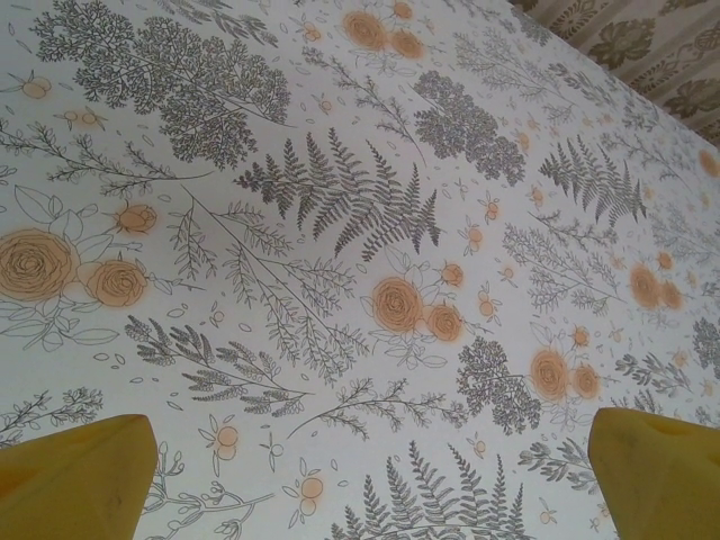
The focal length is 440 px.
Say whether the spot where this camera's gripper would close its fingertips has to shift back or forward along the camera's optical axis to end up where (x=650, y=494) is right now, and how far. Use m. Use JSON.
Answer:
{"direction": "back", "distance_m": 0.019}

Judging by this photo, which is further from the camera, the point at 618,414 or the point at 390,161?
the point at 390,161

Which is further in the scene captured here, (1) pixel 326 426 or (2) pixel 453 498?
(2) pixel 453 498

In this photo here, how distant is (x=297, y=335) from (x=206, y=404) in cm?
6.5

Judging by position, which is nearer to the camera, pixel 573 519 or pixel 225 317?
pixel 225 317

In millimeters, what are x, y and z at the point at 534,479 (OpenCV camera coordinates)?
(126, 154, 320)

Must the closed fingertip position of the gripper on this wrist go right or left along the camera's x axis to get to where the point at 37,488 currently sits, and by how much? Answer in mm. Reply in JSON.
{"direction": "left", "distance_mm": 50}

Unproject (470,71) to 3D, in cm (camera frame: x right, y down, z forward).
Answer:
(10.2, -19.1, 41.7)

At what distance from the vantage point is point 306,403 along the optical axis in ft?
0.869

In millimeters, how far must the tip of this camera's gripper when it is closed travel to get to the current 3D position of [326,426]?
184

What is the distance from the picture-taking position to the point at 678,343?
438 millimetres

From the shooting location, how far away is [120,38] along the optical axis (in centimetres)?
27.8

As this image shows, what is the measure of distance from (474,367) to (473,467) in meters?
0.069

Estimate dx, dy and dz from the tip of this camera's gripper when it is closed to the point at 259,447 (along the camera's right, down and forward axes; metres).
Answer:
(-0.061, 0.065, 0.153)

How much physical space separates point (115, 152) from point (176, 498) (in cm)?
19.7

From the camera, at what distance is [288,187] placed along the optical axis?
11.81 inches

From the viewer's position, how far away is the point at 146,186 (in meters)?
0.260

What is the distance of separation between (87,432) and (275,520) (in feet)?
0.625

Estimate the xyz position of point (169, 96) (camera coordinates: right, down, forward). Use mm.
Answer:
(-126, -113, 282)

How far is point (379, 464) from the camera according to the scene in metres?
0.274

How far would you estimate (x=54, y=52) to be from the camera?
25.8 centimetres

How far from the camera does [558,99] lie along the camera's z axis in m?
0.467

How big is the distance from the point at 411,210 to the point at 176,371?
0.200 metres

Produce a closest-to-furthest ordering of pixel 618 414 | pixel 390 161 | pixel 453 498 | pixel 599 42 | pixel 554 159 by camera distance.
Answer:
1. pixel 618 414
2. pixel 453 498
3. pixel 390 161
4. pixel 554 159
5. pixel 599 42

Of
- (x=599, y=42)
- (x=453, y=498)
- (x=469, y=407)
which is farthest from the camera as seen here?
(x=599, y=42)

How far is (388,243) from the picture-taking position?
322 millimetres

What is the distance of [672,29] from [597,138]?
0.159m
